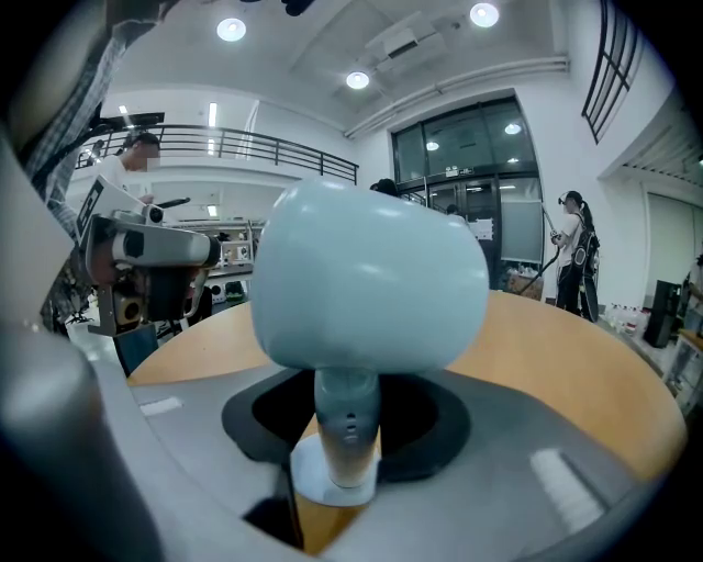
### Find out if the point at (x=423, y=152) is farther than 1.8 m from the camera
Format: JSON
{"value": true}

### Find out if the point at (x=477, y=191) is farther than 3 m from the camera
Format: JSON
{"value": false}

### Find out if the point at (x=486, y=183) is farther than 0.9 m from the camera
Format: JSON
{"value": true}

### Find out if the point at (x=325, y=128) is farther than 4 m from the camera
Format: JSON
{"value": false}

